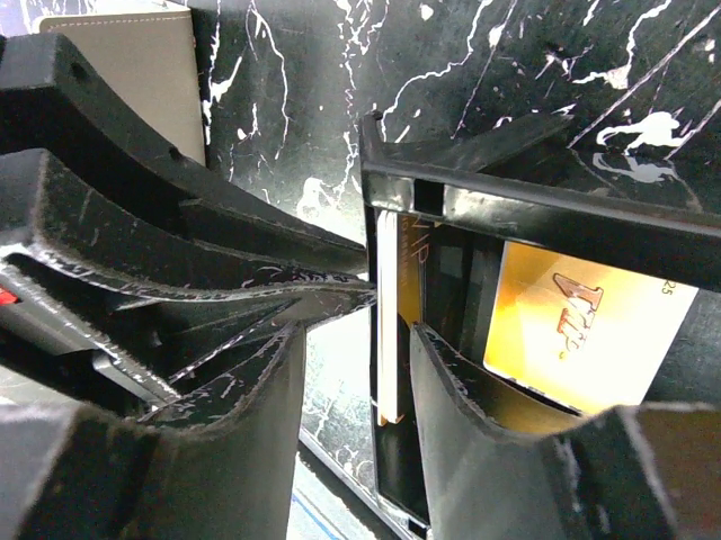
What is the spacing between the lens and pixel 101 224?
3.57 inches

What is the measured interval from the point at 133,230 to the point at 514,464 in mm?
92

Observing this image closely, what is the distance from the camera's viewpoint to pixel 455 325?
0.17 metres

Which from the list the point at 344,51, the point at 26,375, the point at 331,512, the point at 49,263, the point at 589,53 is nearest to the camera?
the point at 49,263

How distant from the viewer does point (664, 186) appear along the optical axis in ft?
0.31

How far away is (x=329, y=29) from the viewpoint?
0.581 feet

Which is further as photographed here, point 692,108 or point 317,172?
point 317,172

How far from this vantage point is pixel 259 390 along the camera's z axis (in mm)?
87

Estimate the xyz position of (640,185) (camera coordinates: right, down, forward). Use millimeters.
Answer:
(60, -19, 94)

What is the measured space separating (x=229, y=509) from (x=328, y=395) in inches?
9.25

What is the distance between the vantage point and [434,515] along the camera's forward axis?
9.9cm

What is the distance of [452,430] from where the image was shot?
3.05 inches

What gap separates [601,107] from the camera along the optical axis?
13.0 centimetres

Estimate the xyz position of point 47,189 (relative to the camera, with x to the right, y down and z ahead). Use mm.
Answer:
(-57, -15, 79)

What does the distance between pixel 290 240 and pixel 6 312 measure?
8.2 cm

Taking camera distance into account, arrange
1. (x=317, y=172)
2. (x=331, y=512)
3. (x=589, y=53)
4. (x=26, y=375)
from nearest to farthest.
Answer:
(x=26, y=375) < (x=589, y=53) < (x=317, y=172) < (x=331, y=512)

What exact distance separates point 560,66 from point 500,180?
8.1 cm

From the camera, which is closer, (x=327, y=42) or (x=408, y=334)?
(x=408, y=334)

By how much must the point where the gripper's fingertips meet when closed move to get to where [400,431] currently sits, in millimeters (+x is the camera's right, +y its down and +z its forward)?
(14, 36, 7)

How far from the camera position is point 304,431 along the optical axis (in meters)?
0.34

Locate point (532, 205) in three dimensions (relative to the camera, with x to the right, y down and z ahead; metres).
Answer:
(0.027, -0.011, 0.071)

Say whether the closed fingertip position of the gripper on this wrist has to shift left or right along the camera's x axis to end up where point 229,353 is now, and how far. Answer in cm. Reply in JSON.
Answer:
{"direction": "left", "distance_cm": 4.7}

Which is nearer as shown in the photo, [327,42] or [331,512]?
[327,42]

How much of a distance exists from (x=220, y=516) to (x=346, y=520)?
12.99 inches

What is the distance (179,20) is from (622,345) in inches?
9.49

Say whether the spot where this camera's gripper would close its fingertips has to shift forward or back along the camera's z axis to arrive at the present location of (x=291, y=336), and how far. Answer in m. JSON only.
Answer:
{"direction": "back", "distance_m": 0.025}

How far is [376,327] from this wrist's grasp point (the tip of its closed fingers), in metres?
0.006
